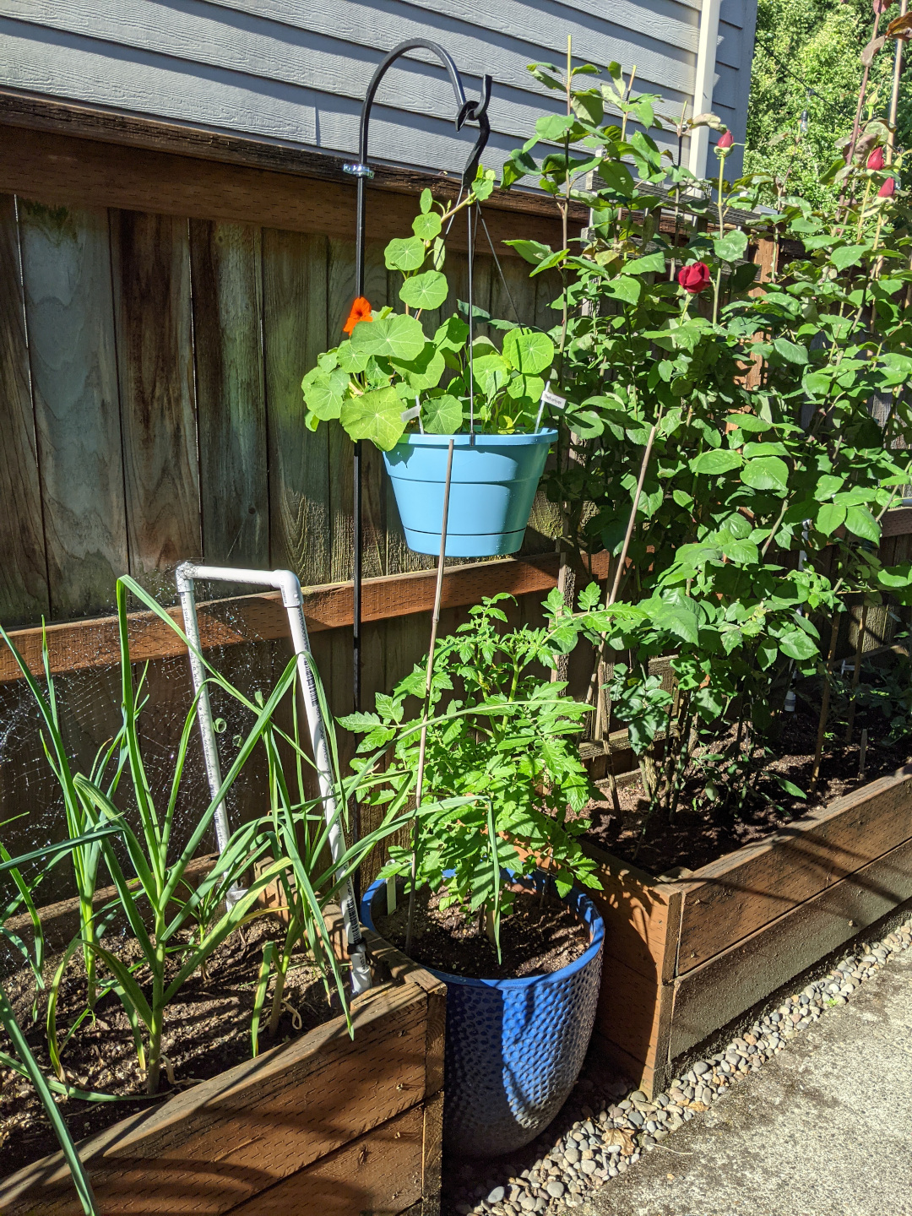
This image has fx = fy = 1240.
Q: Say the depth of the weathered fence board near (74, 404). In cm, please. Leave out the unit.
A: 214.2
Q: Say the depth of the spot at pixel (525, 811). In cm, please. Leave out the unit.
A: 214.1
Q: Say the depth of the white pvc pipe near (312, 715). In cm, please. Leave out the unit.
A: 202.0
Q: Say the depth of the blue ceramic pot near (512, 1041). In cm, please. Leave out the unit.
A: 222.4
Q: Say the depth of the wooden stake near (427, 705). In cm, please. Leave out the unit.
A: 212.3
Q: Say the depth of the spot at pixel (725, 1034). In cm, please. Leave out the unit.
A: 277.1
